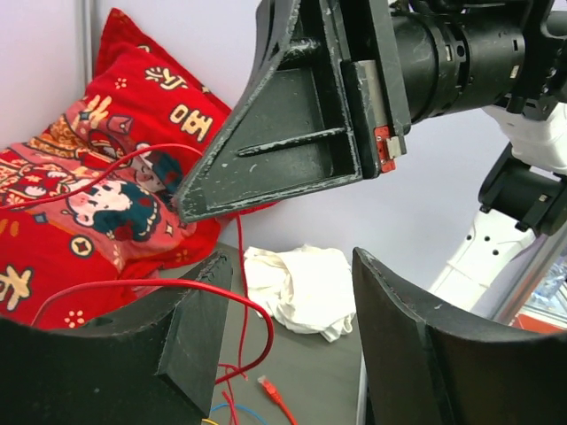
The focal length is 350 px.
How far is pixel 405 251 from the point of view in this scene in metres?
0.770

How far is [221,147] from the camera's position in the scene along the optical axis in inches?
5.72

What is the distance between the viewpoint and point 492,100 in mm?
205

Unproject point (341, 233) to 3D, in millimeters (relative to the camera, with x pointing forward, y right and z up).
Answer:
(786, 121, -46)

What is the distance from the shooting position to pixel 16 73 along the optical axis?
61.9 centimetres

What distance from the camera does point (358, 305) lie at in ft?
0.436

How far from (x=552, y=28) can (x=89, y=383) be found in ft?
0.902

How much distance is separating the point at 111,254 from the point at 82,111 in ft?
0.997

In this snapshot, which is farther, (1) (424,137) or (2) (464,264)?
(1) (424,137)

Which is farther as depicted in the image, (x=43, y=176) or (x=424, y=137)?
(x=424, y=137)

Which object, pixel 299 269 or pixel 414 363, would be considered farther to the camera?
pixel 299 269

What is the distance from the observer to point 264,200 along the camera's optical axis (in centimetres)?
15.0

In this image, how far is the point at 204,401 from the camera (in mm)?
104

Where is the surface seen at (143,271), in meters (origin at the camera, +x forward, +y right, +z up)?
(0.627, -0.262, -0.106)

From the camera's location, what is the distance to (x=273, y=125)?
0.153 meters

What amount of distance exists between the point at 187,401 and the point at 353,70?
13.3 centimetres

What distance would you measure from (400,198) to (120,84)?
1.972 ft

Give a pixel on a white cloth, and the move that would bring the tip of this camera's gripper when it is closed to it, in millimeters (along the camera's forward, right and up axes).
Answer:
(301,288), offset (491, 24, -120)
